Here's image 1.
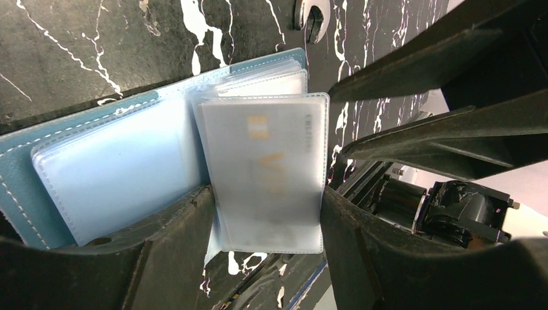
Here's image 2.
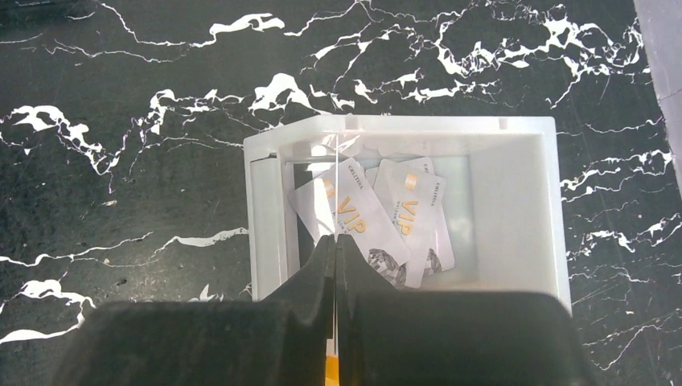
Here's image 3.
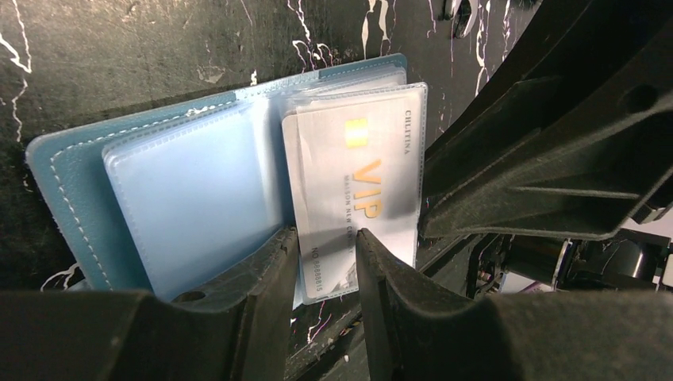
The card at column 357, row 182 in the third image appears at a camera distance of 6 inches.
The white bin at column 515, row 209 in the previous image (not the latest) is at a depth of 9 inches.
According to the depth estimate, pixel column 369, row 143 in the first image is 5 inches from the camera.
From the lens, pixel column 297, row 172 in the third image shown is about 5 inches away.
